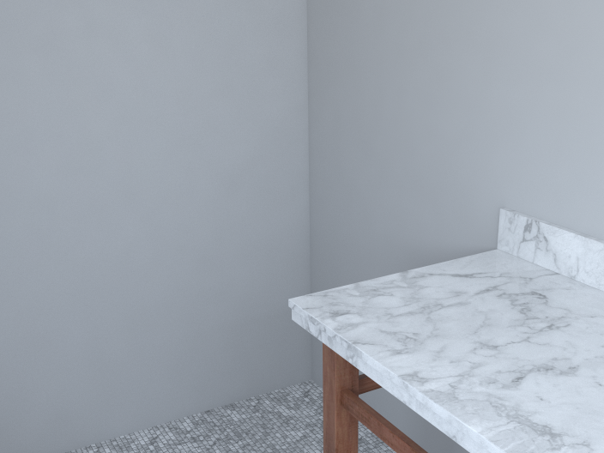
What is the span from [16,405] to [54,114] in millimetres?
974

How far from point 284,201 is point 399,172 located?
1.96ft

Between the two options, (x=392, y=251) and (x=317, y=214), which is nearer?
(x=392, y=251)

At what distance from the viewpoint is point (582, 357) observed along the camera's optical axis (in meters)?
1.42

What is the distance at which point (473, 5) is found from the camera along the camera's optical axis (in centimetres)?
195

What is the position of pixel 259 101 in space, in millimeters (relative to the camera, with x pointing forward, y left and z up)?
(2649, 148, 433)

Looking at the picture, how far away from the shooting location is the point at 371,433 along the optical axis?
2.72m

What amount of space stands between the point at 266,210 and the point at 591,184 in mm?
1312

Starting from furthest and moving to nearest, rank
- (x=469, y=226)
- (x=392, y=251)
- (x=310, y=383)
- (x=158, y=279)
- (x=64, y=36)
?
(x=310, y=383) → (x=158, y=279) → (x=392, y=251) → (x=64, y=36) → (x=469, y=226)

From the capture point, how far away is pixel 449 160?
6.97 feet

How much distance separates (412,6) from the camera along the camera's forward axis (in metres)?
2.15

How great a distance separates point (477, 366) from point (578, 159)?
614 mm

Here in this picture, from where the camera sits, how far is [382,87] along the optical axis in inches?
92.2

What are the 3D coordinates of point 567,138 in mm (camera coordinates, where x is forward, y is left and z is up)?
(1756, -604, 200)

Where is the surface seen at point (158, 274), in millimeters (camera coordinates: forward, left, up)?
(2628, 500, -169)

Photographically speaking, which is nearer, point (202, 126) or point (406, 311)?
point (406, 311)

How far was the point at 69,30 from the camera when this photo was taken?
2.27m

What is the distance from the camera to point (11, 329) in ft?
7.93

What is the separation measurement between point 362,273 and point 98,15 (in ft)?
3.92

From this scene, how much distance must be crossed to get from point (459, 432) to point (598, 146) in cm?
78

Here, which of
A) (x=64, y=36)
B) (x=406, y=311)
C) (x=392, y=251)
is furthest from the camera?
(x=392, y=251)

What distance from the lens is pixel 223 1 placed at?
8.16 feet

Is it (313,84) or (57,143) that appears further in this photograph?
(313,84)
